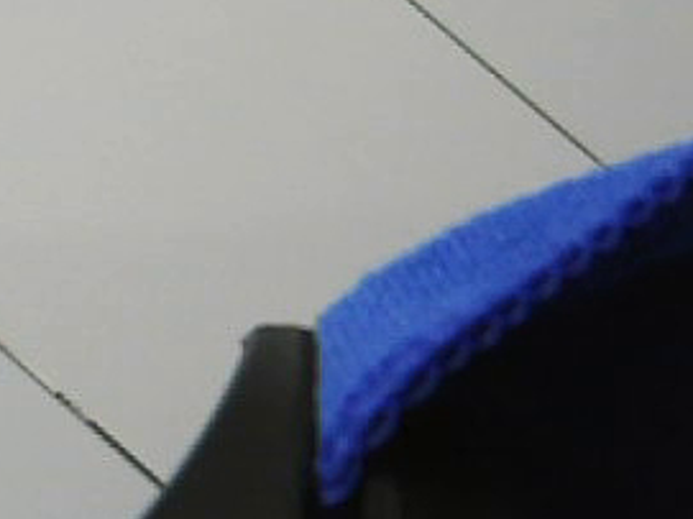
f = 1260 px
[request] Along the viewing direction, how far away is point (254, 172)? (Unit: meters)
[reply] 0.892
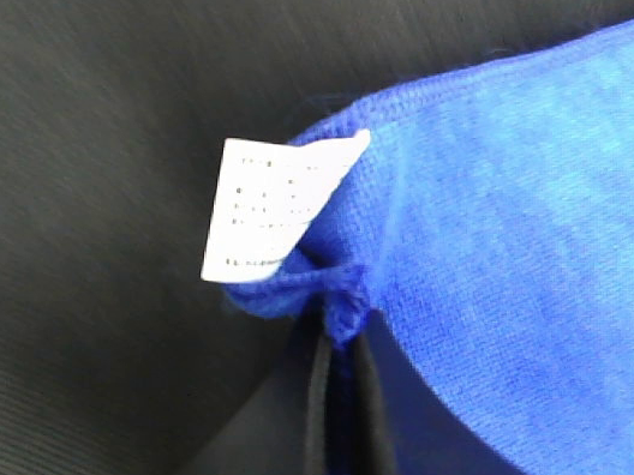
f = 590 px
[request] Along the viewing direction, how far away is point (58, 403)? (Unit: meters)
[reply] 0.168
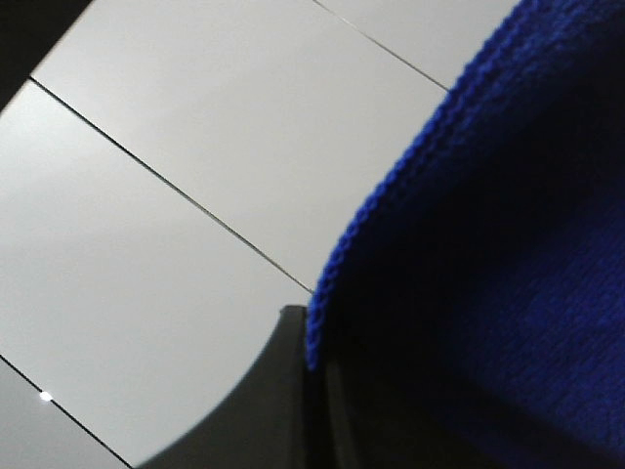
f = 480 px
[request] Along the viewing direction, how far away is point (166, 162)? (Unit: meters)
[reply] 0.744
